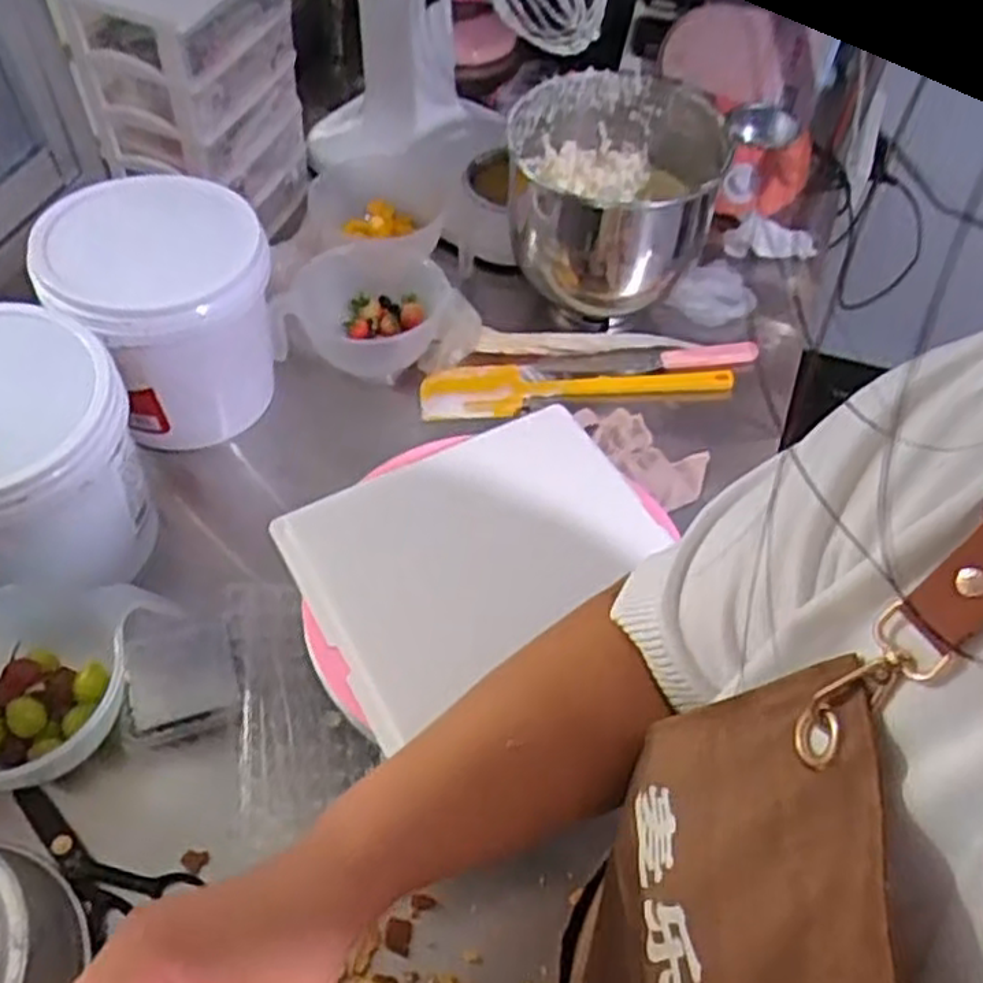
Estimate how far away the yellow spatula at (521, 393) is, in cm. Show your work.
Endpoints: (419, 395), (734, 385)
Physical span ≈ 33.5 cm
Span in pixels = sqrt((734 - 419)^2 + (395 - 385)^2) = 315 px
Focal length ≈ 900 px
Distance = focal length * physical span / span in pixels = 900 * 33.5 / 315 = 95.7 cm
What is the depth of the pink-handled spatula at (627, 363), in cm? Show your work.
Endpoints: (525, 369), (758, 354)
Physical span ≈ 25.6 cm
Span in pixels = sqrt((758 - 525)^2 + (369 - 354)^2) = 233 px
Distance = focal length * physical span / span in pixels = 900 * 25.6 / 233 = 98.9 cm
